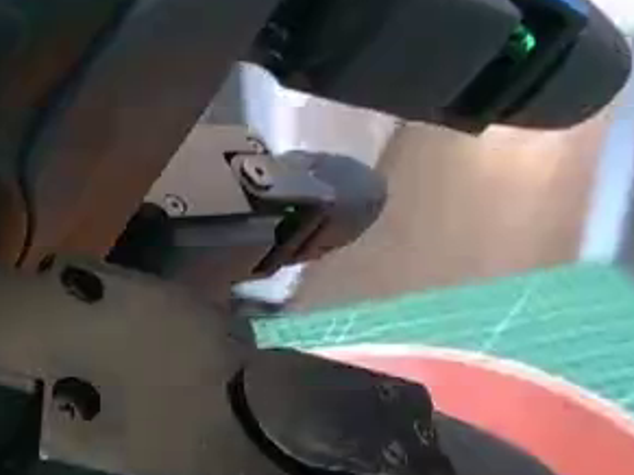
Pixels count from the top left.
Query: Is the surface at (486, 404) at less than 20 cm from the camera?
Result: No.
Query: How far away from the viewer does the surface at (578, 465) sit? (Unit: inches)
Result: Around 11.5 in.
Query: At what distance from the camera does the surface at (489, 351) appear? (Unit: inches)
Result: Around 18.3 in.
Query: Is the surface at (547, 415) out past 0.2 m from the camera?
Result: Yes.
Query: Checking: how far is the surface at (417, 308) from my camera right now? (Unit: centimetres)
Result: Around 50.5 cm.
